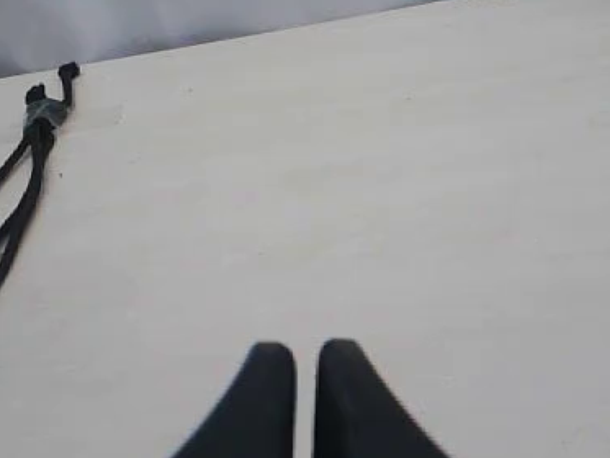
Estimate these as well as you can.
What distance is the point at column 244, row 345 from the camera at?
Options: 196 mm | 818 mm | 400 mm | 96 mm

400 mm

what depth is the point at column 82, row 270 at
Options: 700 mm | 1032 mm | 475 mm | 1523 mm

475 mm

For this image, determine the depth of the point at column 327, row 228.
Options: 753 mm | 1959 mm | 467 mm | 1215 mm

467 mm

Estimate the distance from the camera to the point at column 193, row 303.
Options: 433 mm | 232 mm | 124 mm | 66 mm

433 mm

